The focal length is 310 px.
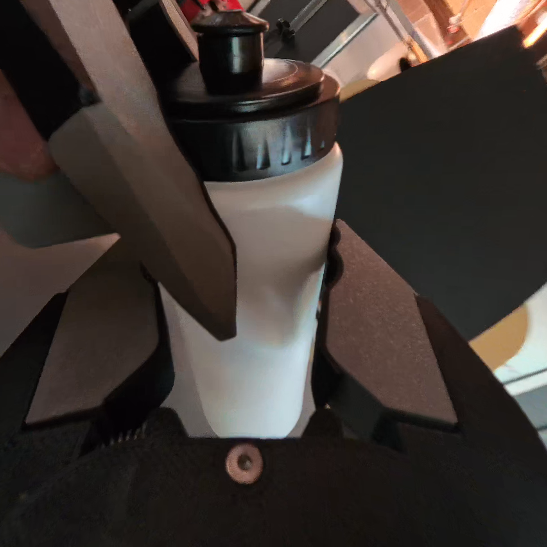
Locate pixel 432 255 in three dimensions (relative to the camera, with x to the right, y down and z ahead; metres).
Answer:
(0.165, -0.022, 0.354)

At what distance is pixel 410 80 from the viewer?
0.360 metres

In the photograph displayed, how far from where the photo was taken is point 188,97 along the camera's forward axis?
0.244ft

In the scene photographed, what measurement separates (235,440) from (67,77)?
0.227 ft

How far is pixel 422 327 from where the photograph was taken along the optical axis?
8.5 centimetres

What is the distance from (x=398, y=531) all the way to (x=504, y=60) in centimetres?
55.3

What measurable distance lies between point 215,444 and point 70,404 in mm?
31

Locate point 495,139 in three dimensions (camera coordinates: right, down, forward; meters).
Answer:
(0.261, -0.163, 0.394)

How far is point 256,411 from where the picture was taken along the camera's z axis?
144mm

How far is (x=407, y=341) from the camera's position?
0.081 metres

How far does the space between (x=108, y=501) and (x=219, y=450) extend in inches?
0.68

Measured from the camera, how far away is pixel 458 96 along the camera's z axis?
1.249 feet

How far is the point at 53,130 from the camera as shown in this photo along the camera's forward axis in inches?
2.10

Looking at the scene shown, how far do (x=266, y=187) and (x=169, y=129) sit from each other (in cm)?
2.9

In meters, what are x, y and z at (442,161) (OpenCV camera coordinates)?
(0.186, -0.128, 0.366)

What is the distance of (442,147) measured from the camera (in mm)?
367

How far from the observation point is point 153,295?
8.7cm
